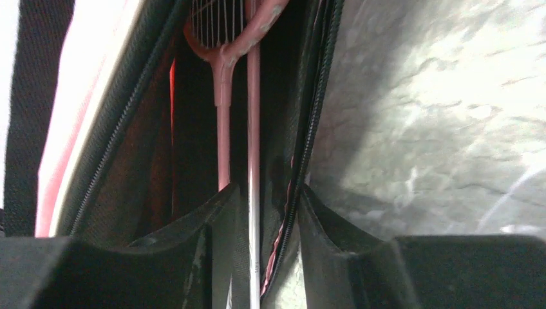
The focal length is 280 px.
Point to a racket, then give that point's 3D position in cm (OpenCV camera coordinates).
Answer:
(223,116), at (-3.0, -2.0, 15.5)

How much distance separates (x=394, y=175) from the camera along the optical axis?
110mm

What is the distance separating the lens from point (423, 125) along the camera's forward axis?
9.8cm

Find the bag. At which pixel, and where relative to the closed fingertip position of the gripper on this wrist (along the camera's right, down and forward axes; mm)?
(77, 128), offset (-68, -28, -48)

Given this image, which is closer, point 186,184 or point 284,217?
point 284,217

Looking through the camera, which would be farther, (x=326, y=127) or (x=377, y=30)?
(x=326, y=127)

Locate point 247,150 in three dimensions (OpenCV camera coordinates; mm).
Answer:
(-17, -1, 157)

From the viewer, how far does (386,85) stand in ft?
0.352

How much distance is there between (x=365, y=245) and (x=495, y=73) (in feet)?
0.204

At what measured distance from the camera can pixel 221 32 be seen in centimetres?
14.3

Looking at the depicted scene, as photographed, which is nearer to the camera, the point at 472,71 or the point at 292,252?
the point at 472,71

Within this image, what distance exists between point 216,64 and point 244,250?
10.9 cm

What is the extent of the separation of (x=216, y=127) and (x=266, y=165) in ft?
0.122

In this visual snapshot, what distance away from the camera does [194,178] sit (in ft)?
0.596

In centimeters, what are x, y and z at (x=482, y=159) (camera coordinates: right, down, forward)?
(6.3, 0.2, 8.5)

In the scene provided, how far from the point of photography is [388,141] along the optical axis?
110mm

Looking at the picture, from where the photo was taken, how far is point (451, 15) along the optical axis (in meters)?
0.086

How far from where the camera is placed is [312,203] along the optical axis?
109 millimetres

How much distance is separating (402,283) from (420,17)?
0.093 meters
